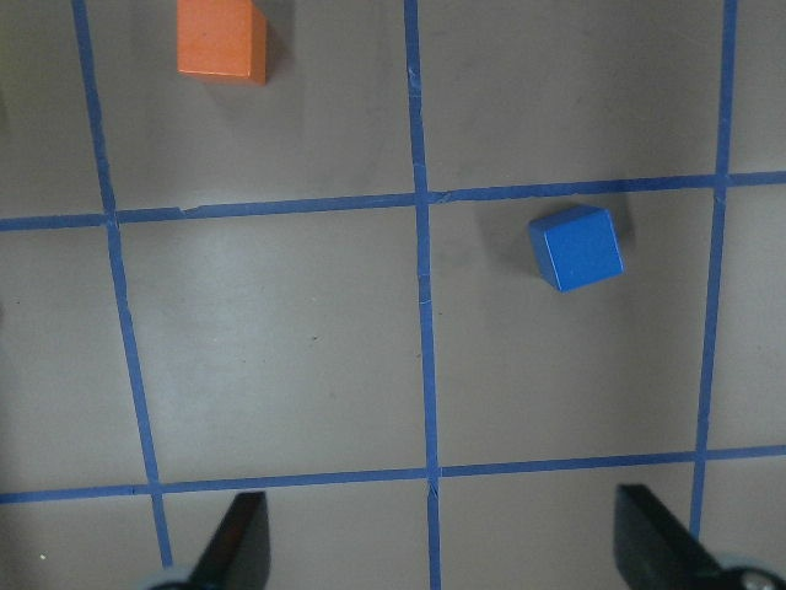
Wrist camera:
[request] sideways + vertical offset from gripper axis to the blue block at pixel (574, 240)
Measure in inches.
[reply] right 4.5, up 2.8
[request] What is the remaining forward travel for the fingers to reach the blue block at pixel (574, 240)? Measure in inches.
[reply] 10.2
